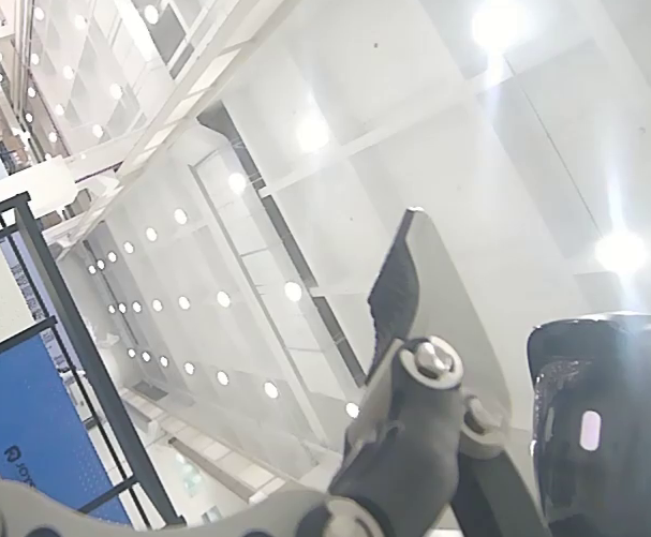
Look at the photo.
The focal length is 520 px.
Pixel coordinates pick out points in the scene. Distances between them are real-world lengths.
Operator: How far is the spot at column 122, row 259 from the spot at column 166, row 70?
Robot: 2.74 m
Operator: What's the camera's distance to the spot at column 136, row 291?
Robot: 7.02 m
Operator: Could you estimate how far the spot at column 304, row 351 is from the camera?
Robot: 6.67 m
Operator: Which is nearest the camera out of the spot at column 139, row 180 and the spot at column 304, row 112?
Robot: The spot at column 304, row 112
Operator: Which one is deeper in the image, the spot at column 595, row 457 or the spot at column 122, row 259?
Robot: The spot at column 122, row 259
